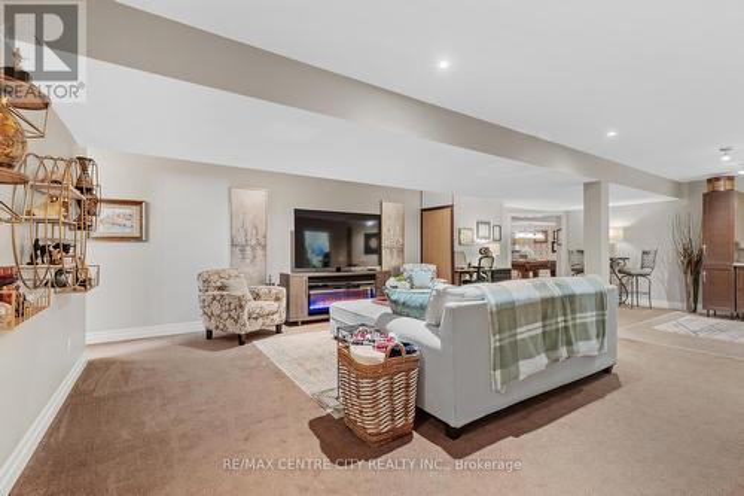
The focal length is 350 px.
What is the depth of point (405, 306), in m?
2.701
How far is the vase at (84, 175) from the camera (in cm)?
271.5
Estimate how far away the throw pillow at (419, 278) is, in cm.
475.8
